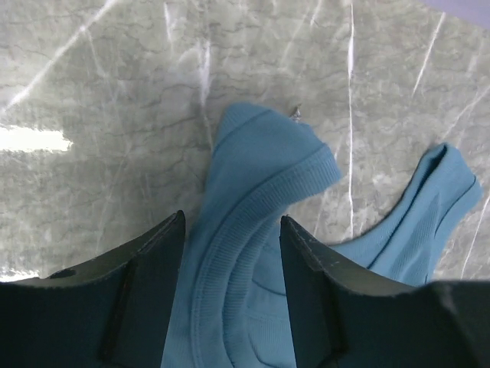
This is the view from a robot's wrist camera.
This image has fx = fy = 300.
Should you shift left or right to be lined up with the teal cloth at 271,162?
(a) left (b) right
Answer:
b
Estimate how far from the lens the teal cloth at 271,162 is.
(a) 8.9 centimetres (b) 25.7 centimetres (c) 15.1 centimetres
Answer:
c
